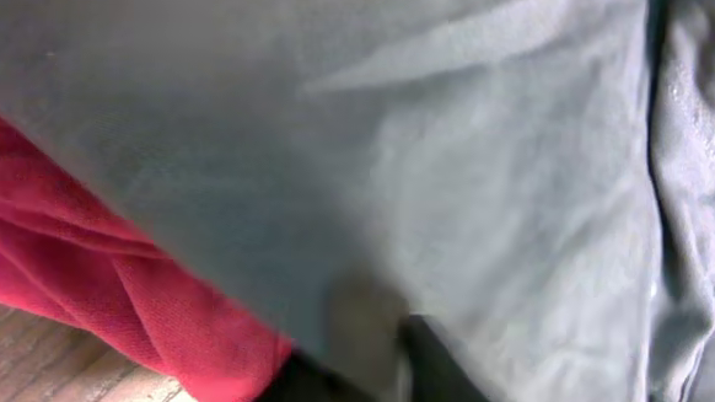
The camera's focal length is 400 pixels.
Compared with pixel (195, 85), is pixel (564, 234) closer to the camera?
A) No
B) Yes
A)
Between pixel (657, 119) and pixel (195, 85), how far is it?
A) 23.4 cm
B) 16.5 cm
B)
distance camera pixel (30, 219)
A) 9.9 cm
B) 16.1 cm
A)
